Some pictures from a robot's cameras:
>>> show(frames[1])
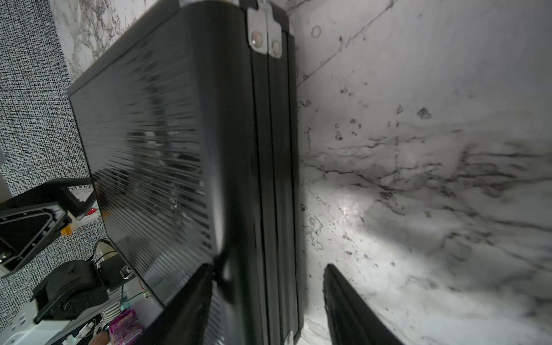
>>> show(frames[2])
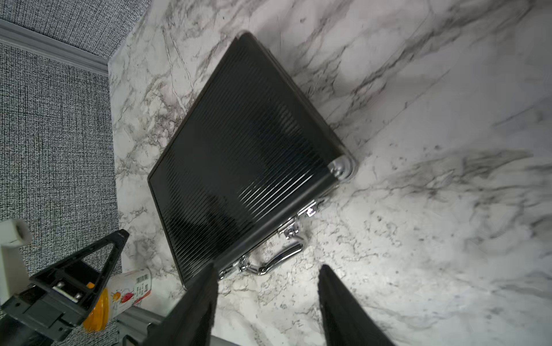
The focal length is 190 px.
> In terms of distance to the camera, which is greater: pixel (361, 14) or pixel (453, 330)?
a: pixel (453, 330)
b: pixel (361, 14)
b
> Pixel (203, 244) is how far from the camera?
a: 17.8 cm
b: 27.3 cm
b
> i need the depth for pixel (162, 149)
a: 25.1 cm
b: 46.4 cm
b
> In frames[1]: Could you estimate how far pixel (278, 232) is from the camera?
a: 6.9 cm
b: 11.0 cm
b
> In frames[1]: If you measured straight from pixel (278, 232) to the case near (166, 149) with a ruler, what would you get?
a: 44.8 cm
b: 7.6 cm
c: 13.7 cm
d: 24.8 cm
b
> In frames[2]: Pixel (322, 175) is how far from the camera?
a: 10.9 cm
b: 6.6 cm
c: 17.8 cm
c
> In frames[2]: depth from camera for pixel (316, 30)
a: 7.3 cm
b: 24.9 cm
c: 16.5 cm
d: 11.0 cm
b
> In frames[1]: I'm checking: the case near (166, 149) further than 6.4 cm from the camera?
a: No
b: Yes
b
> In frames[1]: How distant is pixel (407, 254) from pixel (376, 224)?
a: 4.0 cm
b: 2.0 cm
b
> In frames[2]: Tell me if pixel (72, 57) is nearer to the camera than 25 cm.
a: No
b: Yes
a
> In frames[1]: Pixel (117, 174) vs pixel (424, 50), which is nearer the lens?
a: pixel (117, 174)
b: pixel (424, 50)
b
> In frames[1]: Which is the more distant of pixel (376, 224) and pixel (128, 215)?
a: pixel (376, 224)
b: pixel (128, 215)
b
